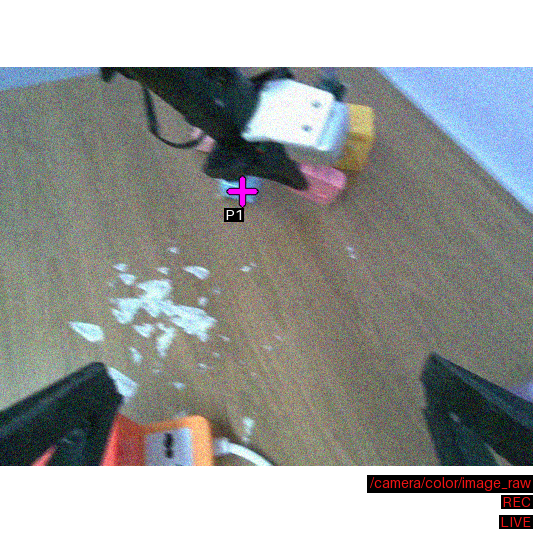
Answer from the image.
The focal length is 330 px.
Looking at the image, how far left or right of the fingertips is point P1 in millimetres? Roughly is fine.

left: 30

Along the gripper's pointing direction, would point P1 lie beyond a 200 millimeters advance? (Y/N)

Y.

